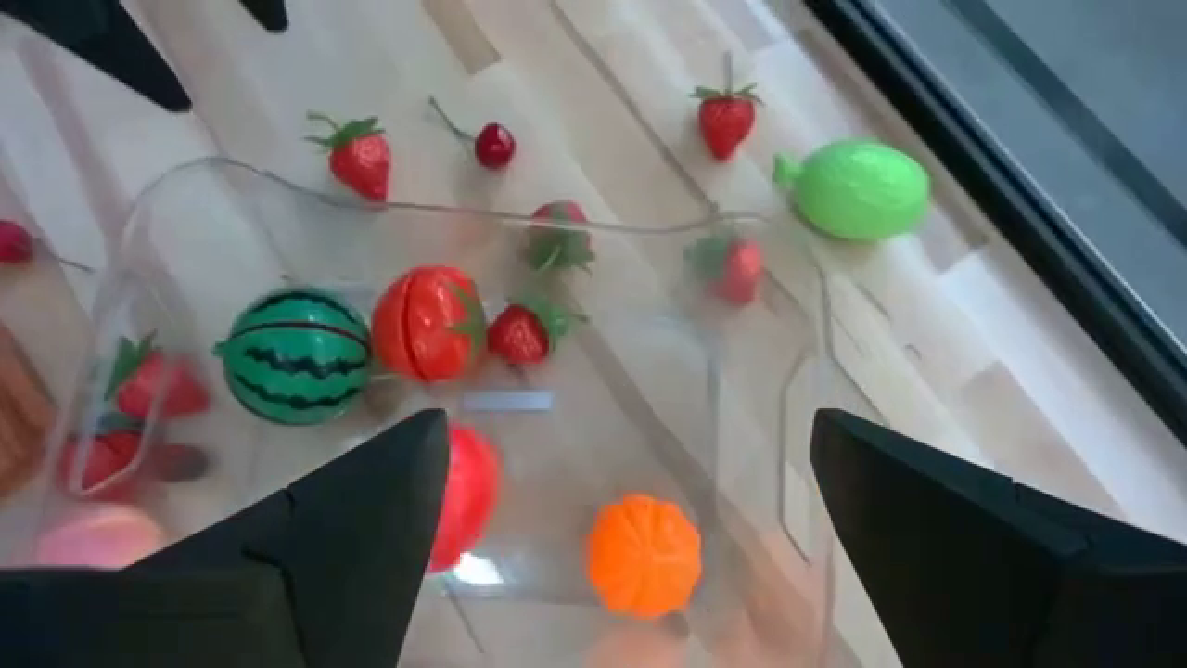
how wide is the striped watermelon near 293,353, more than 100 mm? No
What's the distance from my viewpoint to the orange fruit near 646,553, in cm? 25.6 cm
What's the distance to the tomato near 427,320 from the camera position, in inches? 10.4 in
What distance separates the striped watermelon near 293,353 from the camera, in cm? 24.8 cm
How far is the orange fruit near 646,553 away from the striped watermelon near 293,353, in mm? 169 mm
